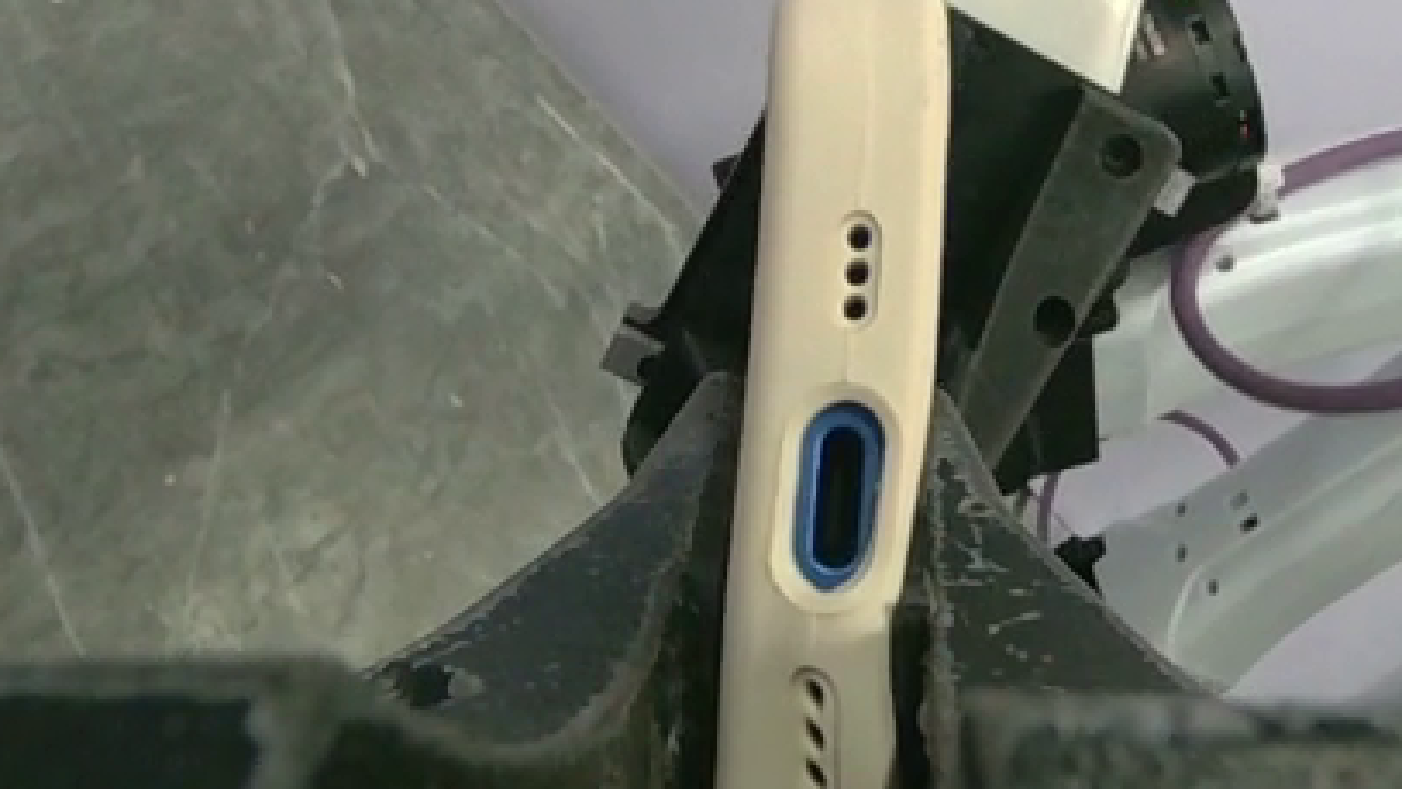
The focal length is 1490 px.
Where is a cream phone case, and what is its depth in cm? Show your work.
Position in the image: (842, 339)
Edges: (740, 506), (912, 517)
Size in the image = sqrt((912 - 740)**2 + (517 - 506)**2) = 172 px
Real size ~ 1.0 cm
Depth = focal length * real size / size in the image = 1490 * 1.0 / 172 = 8.7 cm
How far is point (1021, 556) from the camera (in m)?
0.097
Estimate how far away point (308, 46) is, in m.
0.675
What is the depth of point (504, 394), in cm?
62.5
